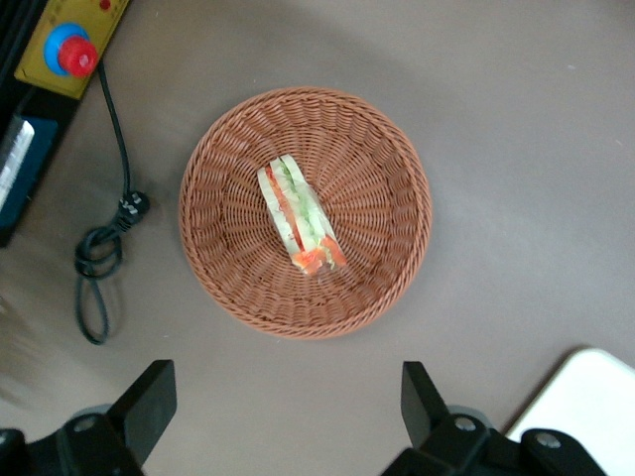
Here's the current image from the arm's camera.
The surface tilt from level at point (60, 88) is 87°.
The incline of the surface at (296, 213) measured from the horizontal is 48°.
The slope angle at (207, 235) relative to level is 58°.
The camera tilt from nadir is 8°.
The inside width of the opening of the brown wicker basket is 27.3 cm.
